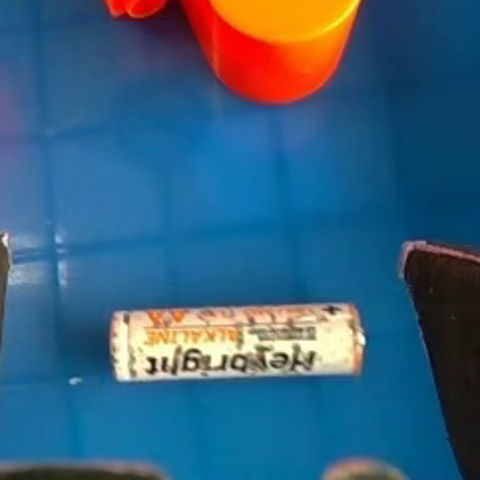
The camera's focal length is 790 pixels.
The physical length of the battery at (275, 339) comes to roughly 46mm.
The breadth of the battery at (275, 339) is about 13mm.
